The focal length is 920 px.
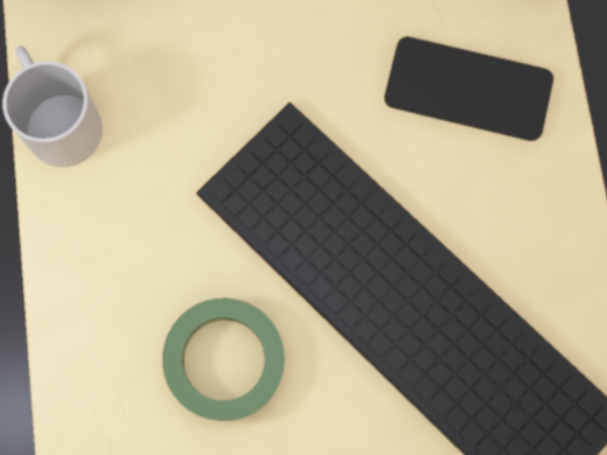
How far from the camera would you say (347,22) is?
94.2cm

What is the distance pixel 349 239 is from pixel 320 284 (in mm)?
51

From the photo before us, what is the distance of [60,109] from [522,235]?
47.0 centimetres

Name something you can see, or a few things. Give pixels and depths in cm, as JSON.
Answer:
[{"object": "keyboard", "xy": [414, 312], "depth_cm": 86.5}, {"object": "mug", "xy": [53, 112], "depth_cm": 90.3}, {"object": "phone", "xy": [469, 89], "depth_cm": 92.3}]

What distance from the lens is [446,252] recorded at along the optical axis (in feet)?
2.891

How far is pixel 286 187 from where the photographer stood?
2.912 feet

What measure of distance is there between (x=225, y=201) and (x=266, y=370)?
16.7 cm

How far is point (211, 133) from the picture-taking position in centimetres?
91.0

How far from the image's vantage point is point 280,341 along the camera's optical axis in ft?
2.775

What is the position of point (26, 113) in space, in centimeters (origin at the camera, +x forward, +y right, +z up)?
(88.6, -27.1, 11.2)

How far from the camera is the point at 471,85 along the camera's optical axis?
924 millimetres

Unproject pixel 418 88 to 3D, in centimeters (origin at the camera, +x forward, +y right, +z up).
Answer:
(92.1, 11.3, 13.8)

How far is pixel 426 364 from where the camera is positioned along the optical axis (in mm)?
855

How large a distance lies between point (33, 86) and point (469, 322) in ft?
1.535

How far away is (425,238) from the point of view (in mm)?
883
